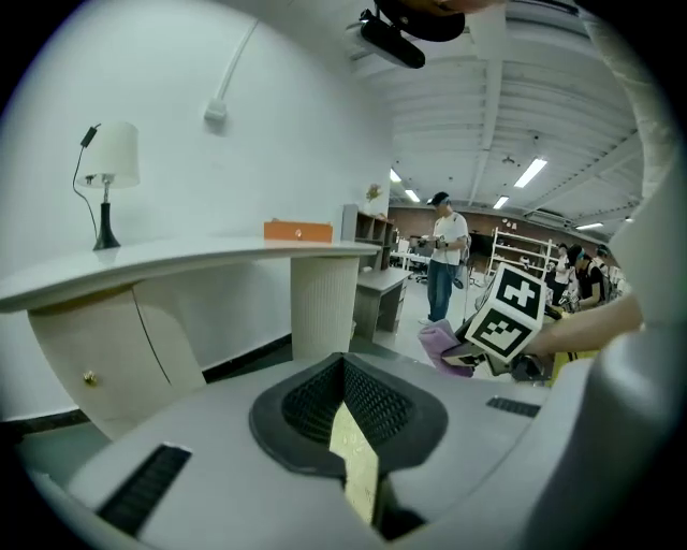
Q1. Pick the nearer of the orange box at pixel (296, 230) and the spot at pixel (422, 140).
(A) the orange box at pixel (296, 230) (B) the spot at pixel (422, 140)
A1. (A) the orange box at pixel (296, 230)

Q2. Depth check: is the spot at pixel (248, 388) in front of the spot at pixel (373, 303) from the camera's point of view?
(A) No (B) Yes
A2. (B) Yes

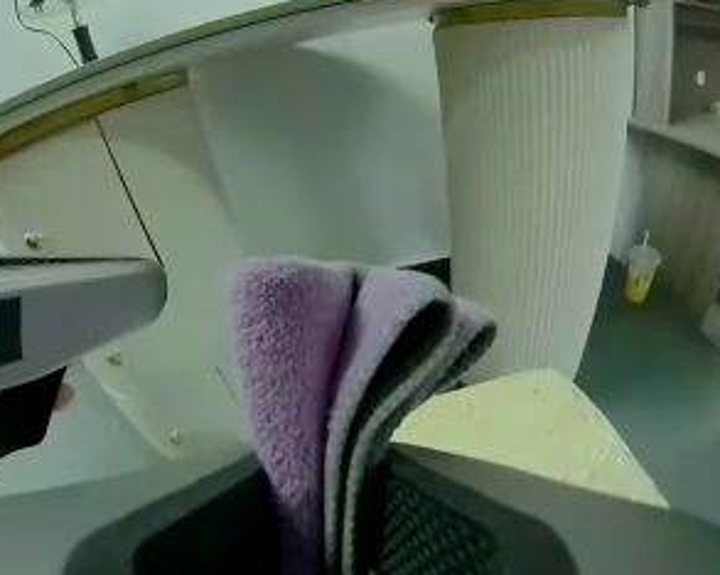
Q3. Pick the nearer of the seat at pixel (539, 428) and the ribbed white pillar at pixel (529, 160).
(A) the seat (B) the ribbed white pillar
A3. (A) the seat

Q4. Depth check: is the spot at pixel (620, 55) in front of the cloth at pixel (320, 409) from the camera's point of view?
(A) No (B) Yes
A4. (A) No

